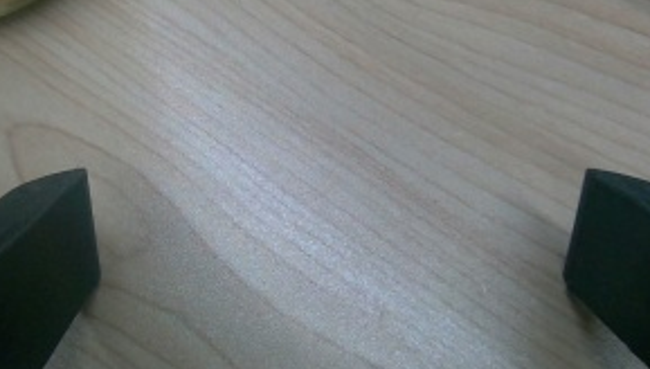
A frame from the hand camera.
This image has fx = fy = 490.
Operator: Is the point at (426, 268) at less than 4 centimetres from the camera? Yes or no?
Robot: No
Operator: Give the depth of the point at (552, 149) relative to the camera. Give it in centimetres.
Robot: Estimated at 9.9 centimetres.
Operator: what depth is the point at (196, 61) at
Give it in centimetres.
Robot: Maybe 10.3 centimetres.
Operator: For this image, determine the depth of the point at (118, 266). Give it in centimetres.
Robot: The depth is 8.5 centimetres.
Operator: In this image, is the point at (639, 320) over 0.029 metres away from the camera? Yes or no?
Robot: Yes
